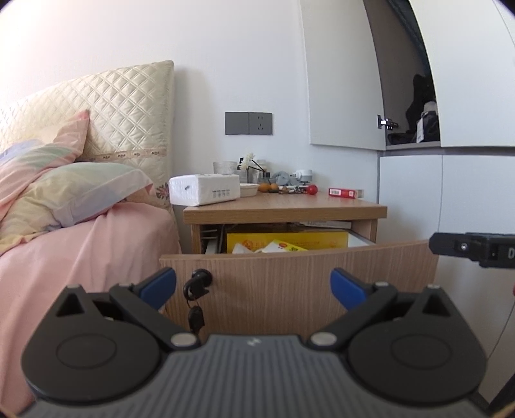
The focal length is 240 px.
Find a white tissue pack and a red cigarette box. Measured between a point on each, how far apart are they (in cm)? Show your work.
White tissue pack: at (203, 190), depth ≈ 46.2 cm
Red cigarette box: at (344, 192), depth ≈ 58.6 cm
Difference in the image plane ≈ 33.3 cm
Depth difference = 58.6 − 46.2 = 12.4 cm
Total distance = √(difference in the image plane² + depth difference²) = √(33.3² + 12.4²) = 35.5 cm
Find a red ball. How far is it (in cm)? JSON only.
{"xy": [312, 190], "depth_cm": 65.9}
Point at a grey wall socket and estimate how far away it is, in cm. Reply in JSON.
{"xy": [244, 122], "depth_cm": 83.3}
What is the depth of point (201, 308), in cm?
26.3
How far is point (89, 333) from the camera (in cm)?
5.1
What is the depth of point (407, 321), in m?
0.059
